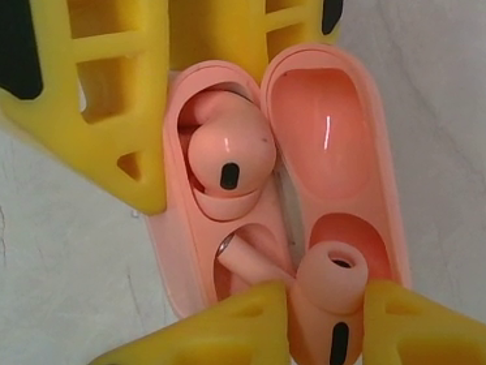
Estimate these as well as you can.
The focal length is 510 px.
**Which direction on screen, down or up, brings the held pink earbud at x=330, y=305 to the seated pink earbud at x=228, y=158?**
Up

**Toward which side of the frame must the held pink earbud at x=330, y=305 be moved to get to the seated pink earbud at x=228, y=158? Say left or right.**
Left

